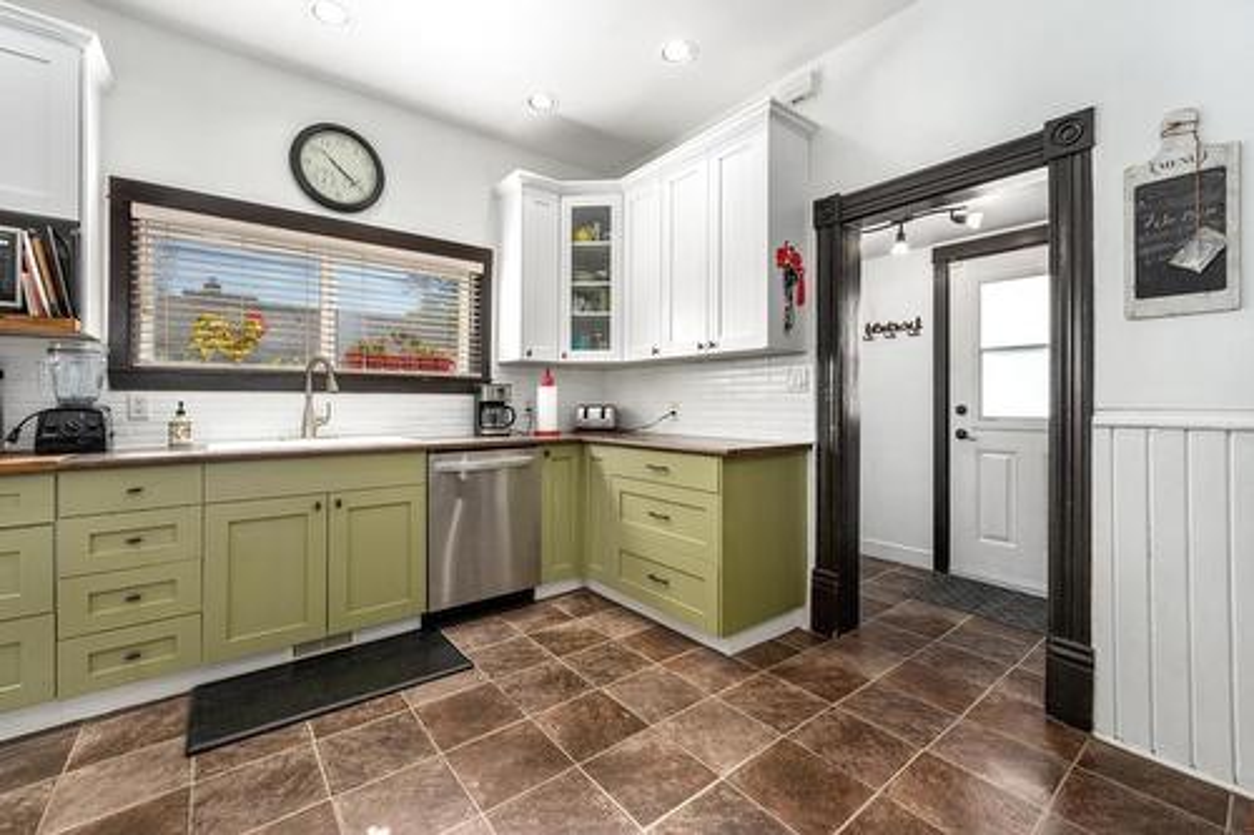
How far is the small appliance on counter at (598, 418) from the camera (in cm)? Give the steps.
Edges: (573, 416), (618, 417)
Physical size ≈ 29.8 cm
Size in pixels = √((618 - 573)² + (417 - 416)²) = 45 px
Focal length ≈ 550 px
Distance = focal length · physical size / size in pixels = 550 · 29.8 / 45 = 364.2 cm
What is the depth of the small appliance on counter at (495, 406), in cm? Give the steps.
Edges: (495, 382), (495, 435)
Physical size ≈ 32.2 cm
Size in pixels = 435 - 382 = 53 px
Distance = focal length · physical size / size in pixels = 550 · 32.2 / 53 = 334.2 cm
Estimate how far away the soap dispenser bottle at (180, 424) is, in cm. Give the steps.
Edges: (180, 400), (180, 448)
Physical size ≈ 20.9 cm
Size in pixels = 448 - 400 = 48 px
Distance = focal length · physical size / size in pixels = 550 · 20.9 / 48 = 239.5 cm
